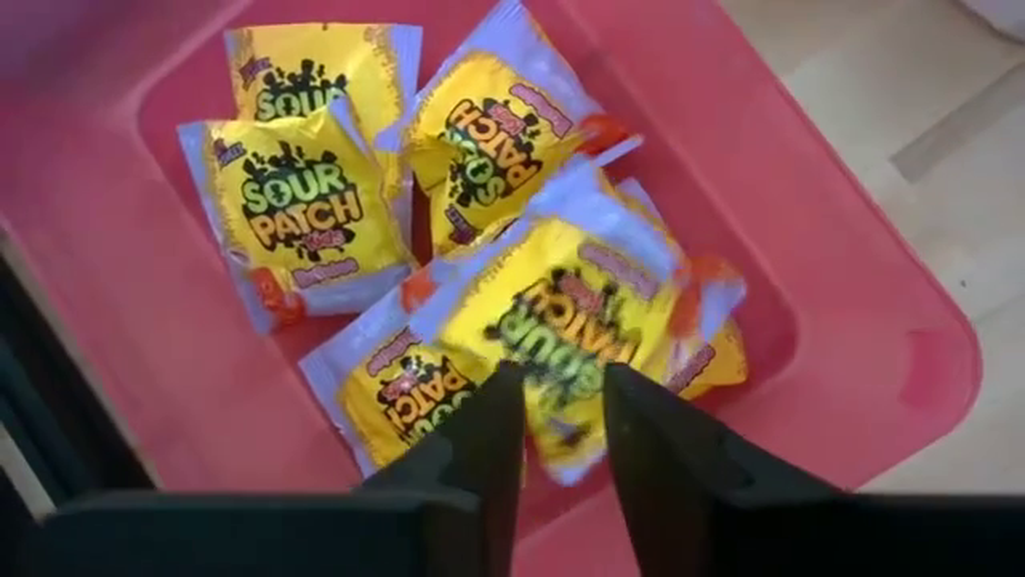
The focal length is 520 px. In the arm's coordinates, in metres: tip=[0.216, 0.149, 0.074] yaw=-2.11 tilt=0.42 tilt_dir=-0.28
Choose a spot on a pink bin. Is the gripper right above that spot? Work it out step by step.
Pink bin: at (897, 347)
Spot straight below the gripper: (568, 367)
Gap right in the image ≈ 0.112 m
Gap up in the image ≈ 0.004 m
Image right, in the arm's axes = (cos(yaw), sin(yaw)) = (cos(-2.11), sin(-2.11)) = (-0.513, -0.858)
Image up, in the arm's axes = (-sin(yaw), cos(yaw)) = (0.858, -0.513)
Move = gap right * image right + gap up * image up = 0.112 * (-0.513, -0.858) + 0.004 * (0.858, -0.513) = (-0.054, -0.098) m
New position = tip + move = (0.216, 0.149) + (-0.054, -0.098) = (0.162, 0.051) m
Distance to move = sqrt((-0.054)^2 + (-0.098)^2) = 0.112 m
Lined up (within 0.02 m)? 0.112 >= 0.02, so no
